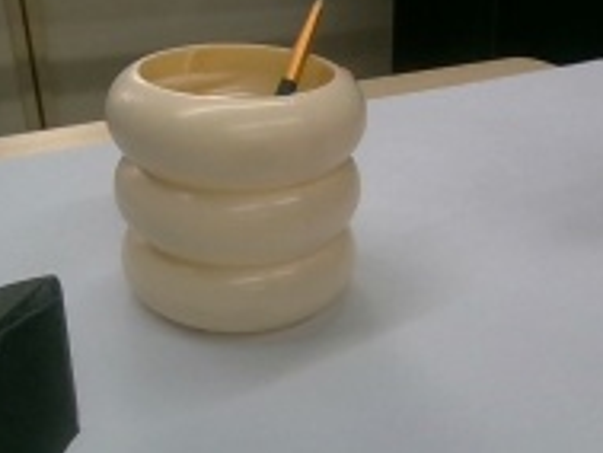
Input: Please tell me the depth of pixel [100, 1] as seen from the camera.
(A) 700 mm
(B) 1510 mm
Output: B
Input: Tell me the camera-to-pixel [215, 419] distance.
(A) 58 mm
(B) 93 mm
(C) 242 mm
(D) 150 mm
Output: C
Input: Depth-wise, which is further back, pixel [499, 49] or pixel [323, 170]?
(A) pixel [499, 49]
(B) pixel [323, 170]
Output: A
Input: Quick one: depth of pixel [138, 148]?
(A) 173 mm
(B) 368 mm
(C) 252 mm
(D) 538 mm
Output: C
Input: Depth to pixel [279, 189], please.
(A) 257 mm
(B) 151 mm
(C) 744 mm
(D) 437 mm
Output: A
